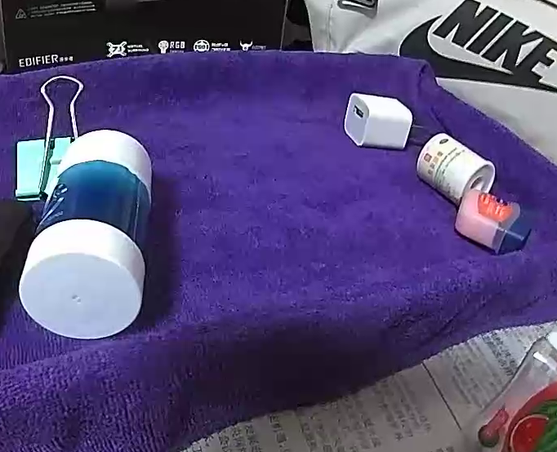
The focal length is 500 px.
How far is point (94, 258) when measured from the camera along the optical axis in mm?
123

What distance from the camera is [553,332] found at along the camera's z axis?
193 millimetres

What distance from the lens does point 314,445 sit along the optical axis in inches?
5.11

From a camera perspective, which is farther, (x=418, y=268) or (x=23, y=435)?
(x=418, y=268)

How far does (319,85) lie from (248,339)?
0.235 m

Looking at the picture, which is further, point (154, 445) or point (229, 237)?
point (229, 237)

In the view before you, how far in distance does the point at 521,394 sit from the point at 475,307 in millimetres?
35

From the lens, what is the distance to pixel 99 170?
15.4cm

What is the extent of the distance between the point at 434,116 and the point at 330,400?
0.225 m

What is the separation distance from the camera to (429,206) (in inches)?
9.47

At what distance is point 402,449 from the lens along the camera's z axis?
13.3 cm

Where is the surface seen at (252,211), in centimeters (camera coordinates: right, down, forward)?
(-1.0, -0.6, 20.8)

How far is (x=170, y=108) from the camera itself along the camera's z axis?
27.2cm

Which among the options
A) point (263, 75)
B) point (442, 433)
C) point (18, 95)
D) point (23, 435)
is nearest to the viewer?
point (23, 435)

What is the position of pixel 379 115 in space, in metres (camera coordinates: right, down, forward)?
(0.056, -0.062, 0.270)

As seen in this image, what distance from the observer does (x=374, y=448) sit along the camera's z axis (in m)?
0.132

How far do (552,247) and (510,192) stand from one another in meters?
0.102
